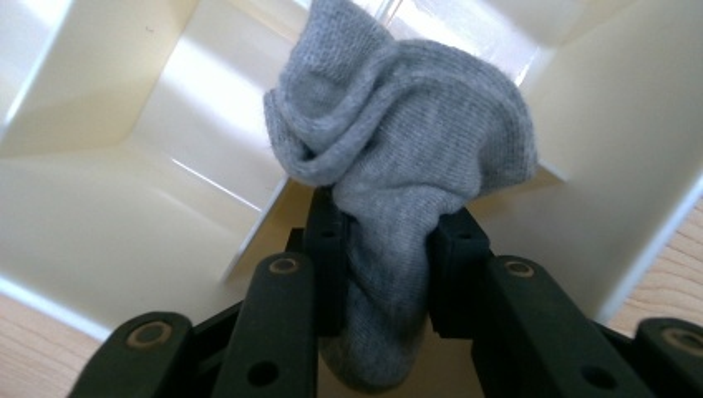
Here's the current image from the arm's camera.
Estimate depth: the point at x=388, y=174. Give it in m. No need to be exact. 0.08 m.
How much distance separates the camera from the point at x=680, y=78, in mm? 71 mm.
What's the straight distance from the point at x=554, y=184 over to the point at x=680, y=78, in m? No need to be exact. 0.03 m.
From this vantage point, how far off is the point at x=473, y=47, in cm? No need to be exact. 13 cm.
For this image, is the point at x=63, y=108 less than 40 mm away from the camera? No.
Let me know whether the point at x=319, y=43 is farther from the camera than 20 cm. No.
